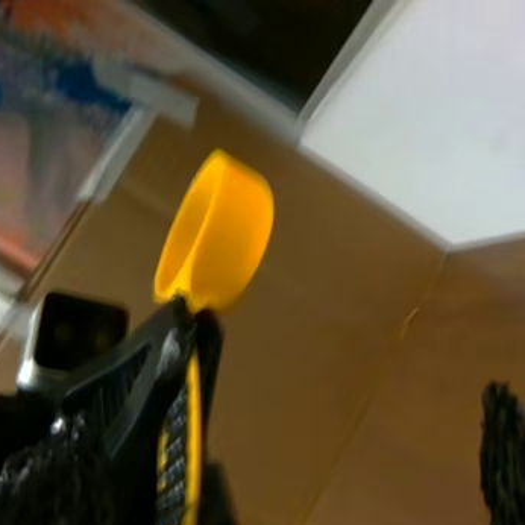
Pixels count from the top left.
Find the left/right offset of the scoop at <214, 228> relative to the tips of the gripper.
Roughly 0.02 metres to the left.
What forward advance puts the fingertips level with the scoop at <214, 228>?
Something like 0.09 metres.
